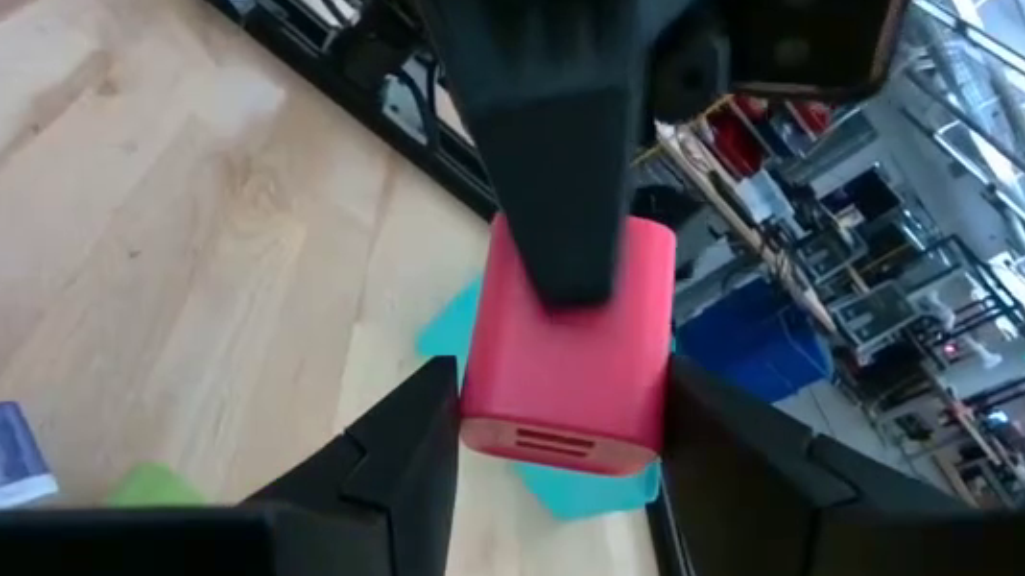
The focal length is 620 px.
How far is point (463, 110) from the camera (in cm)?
10.0
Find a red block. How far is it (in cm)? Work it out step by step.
Location: (571, 340)
Edge pixels: (474, 332), (670, 351)
Apparent span = √((670 − 474)² + (351 − 332)²) = 197 px
Actual span ≈ 3.1 cm
Distance from the camera = focal length × actual span / apparent span = 620 × 3.1 / 197 = 9.8 cm
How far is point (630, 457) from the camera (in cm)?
9.6
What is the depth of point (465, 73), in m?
0.100
